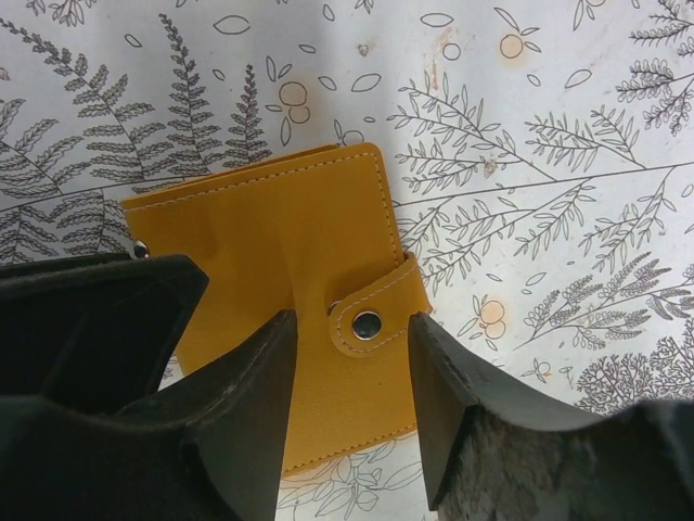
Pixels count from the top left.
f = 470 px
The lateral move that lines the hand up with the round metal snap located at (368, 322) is 5 mm to the right.
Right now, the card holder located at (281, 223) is 38 mm from the gripper tips.
